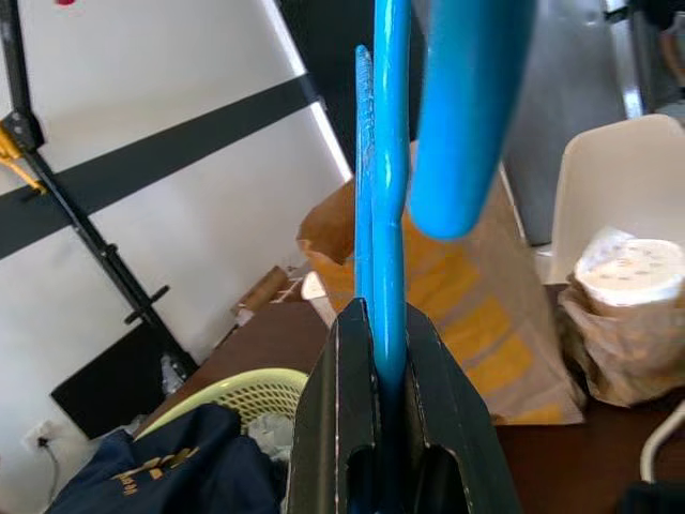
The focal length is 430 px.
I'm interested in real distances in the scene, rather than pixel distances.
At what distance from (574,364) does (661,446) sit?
0.279ft

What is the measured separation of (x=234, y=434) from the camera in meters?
0.468

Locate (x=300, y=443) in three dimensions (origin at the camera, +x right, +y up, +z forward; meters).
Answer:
(-0.007, -0.030, 0.067)

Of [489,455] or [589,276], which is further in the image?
[589,276]

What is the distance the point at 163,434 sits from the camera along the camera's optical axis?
44.4 centimetres

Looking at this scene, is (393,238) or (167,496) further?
(167,496)

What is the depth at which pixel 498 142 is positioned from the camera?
6.2 cm

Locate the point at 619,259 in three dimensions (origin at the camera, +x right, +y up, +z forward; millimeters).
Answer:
(213, -6, 337)

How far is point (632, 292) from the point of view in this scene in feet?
1.039

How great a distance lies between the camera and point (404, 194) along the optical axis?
3.26 inches

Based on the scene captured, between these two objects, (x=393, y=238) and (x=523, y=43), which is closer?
(x=523, y=43)

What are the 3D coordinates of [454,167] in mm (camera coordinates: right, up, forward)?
(15, 12, 61)

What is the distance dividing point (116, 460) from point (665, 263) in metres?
0.534

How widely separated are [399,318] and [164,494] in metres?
0.354

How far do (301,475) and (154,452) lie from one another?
0.440 m

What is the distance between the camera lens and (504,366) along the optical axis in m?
0.359

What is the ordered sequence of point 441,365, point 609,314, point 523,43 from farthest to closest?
point 609,314, point 441,365, point 523,43

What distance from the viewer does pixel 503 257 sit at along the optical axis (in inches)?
13.72

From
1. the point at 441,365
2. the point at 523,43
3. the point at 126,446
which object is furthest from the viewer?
the point at 126,446

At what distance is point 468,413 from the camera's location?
0.231 feet

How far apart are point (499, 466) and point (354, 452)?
0.021 metres

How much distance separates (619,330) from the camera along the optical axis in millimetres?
332

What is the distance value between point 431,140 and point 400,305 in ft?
0.105
